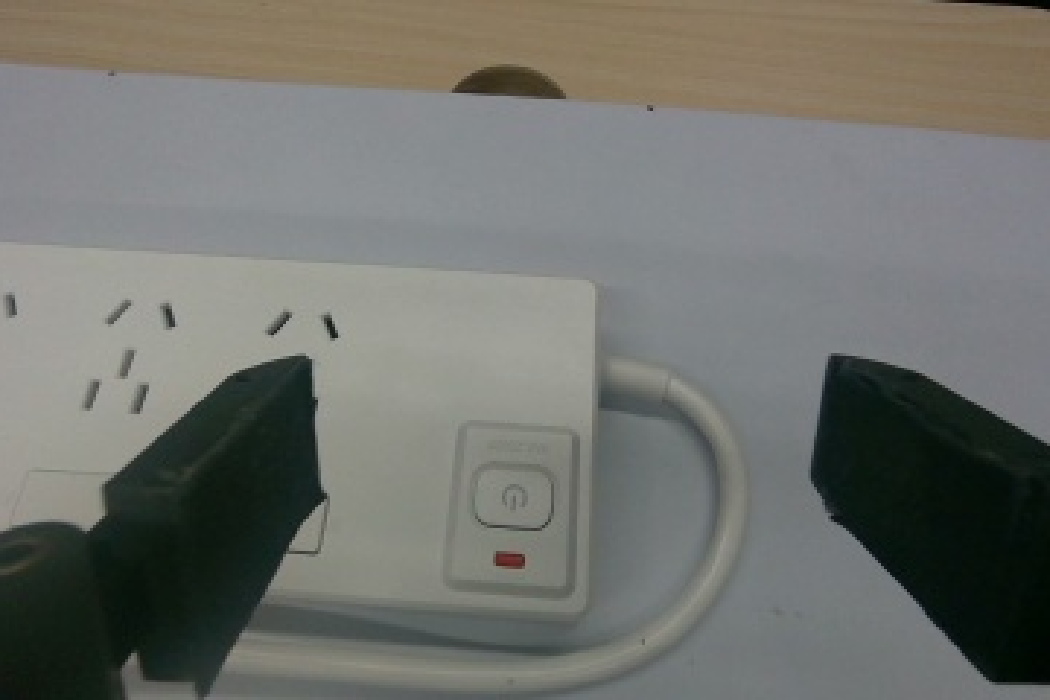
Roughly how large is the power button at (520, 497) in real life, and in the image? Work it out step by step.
True size ≈ 1.7 cm
Edge pixels: (476, 497), (552, 497)
Size in pixels = 552 - 476 = 76 px
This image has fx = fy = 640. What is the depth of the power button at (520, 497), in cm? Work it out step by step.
Depth = focal length · true size / size in pixels = 640 · 1.7 / 76 = 14.3 cm
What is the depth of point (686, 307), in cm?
19.5
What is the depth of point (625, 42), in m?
0.273
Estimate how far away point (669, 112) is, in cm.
22.6
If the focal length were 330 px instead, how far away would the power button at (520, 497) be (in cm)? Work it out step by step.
Depth = focal length · true size / size in pixels = 330 · 1.7 / 76 = 7.4 cm
